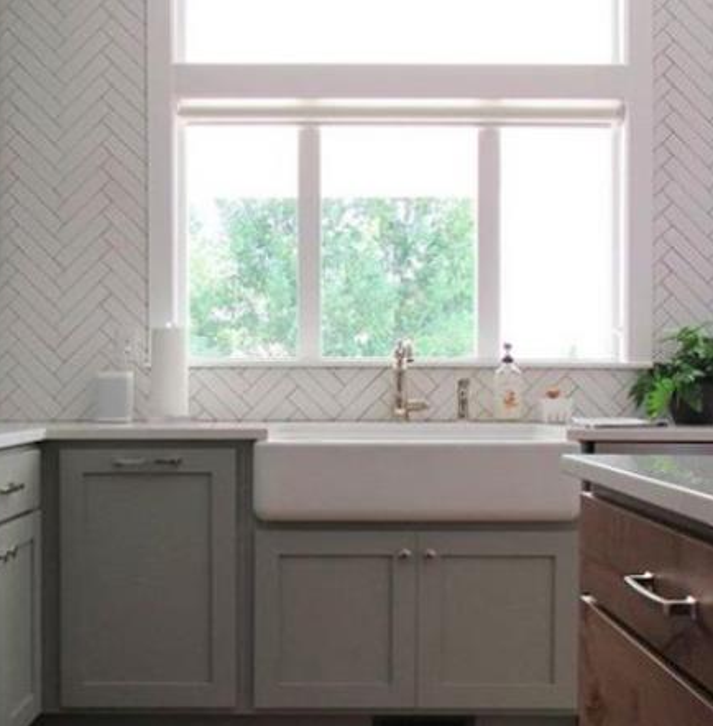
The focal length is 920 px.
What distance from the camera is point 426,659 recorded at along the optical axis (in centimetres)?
254

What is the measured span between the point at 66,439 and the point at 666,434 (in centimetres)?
164

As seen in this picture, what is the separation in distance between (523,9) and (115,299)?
1.72 meters

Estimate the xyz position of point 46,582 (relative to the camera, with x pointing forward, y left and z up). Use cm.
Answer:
(253, 85, -60)

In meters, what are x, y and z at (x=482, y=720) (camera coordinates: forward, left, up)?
(2.65, -0.36, -1.02)

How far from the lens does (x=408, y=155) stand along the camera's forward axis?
3.21 meters

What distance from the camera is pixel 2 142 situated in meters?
3.06

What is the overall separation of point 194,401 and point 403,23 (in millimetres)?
1485

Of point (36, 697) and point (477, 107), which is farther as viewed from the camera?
point (477, 107)

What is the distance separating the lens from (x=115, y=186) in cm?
307

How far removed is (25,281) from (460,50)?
5.50ft

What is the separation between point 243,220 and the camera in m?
3.19

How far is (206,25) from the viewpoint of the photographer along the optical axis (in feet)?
10.4

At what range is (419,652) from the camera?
2.54 m

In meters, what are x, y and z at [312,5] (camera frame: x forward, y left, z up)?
(3.18, 0.15, 1.24)

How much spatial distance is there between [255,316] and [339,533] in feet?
3.12

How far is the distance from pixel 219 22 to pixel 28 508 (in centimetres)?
177

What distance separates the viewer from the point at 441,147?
3210 millimetres

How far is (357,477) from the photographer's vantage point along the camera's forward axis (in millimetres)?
2461

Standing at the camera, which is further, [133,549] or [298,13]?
[298,13]
